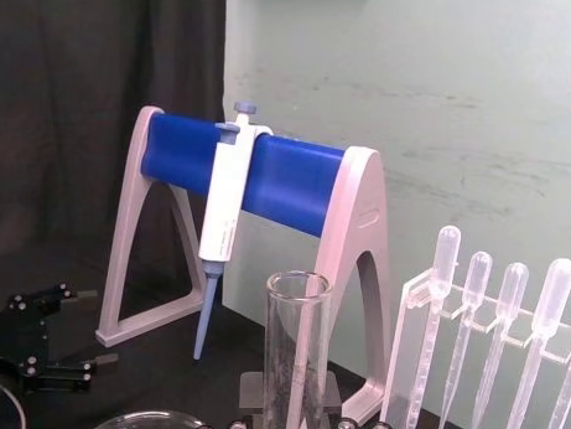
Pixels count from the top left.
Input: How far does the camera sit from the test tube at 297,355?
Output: 13 centimetres.
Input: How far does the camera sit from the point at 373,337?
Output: 47 centimetres.
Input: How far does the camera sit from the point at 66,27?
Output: 74 centimetres.
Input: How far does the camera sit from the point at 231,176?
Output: 41 centimetres.
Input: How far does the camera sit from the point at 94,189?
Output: 86 centimetres.
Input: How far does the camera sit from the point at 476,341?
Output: 78 centimetres.
